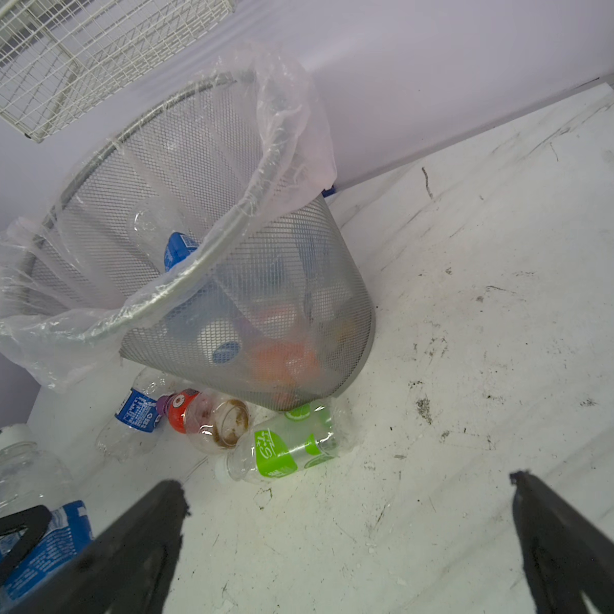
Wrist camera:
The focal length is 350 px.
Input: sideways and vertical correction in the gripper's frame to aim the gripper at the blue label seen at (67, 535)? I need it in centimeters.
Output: left by 22.6, then down by 20.8
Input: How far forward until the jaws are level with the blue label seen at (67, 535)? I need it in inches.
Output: 4.5
